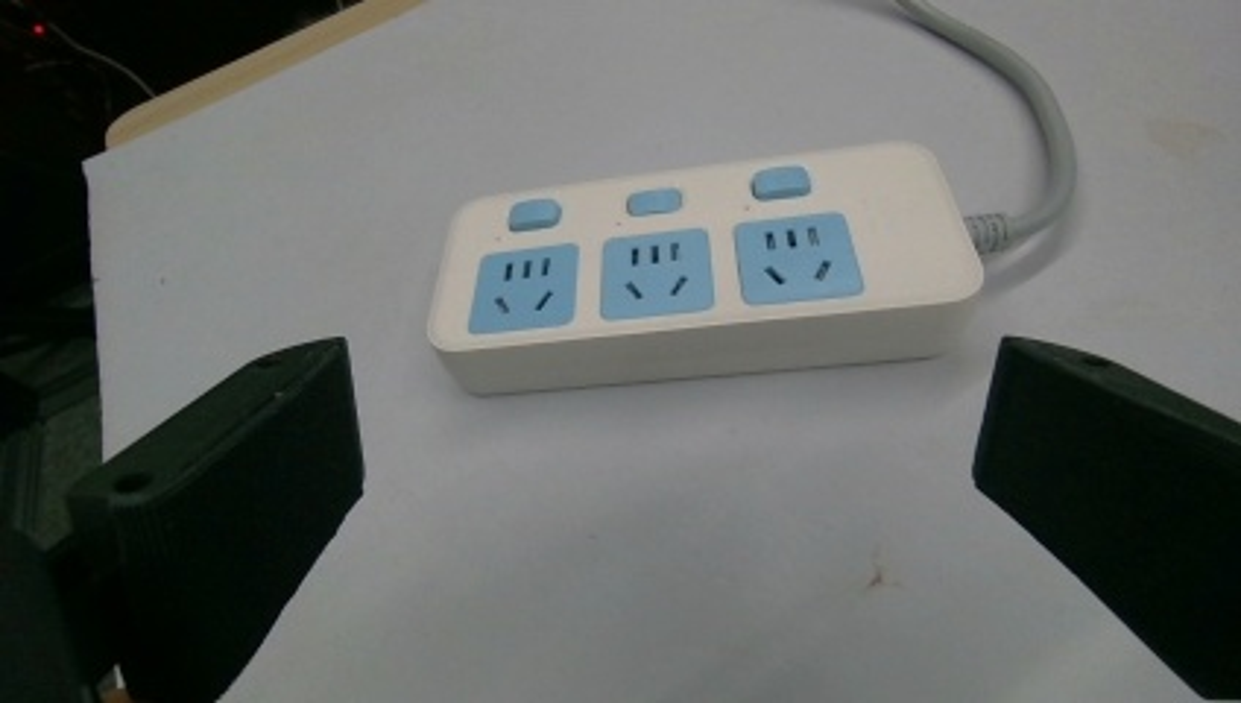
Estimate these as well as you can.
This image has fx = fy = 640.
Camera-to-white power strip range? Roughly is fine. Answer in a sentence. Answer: The estimated depth of the white power strip from the camera is 19 centimeters.
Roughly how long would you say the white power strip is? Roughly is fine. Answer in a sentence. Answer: The overall length of the white power strip works out to 17 centimeters.
